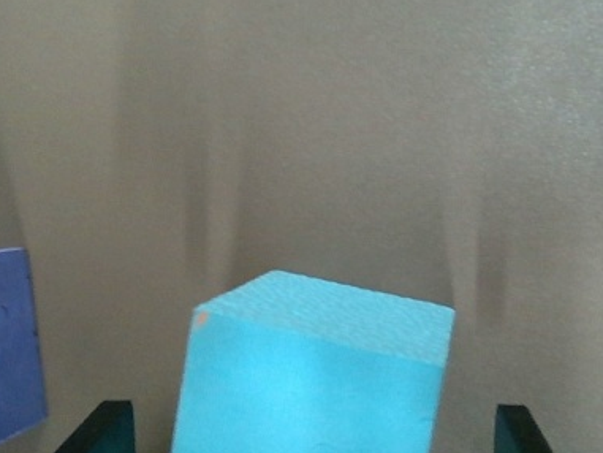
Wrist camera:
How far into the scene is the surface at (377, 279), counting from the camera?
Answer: about 19.3 centimetres
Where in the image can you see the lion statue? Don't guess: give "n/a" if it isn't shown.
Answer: n/a
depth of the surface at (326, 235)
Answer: about 19.6 centimetres
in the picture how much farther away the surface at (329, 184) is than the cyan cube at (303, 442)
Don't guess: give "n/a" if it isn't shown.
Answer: about 5.6 centimetres
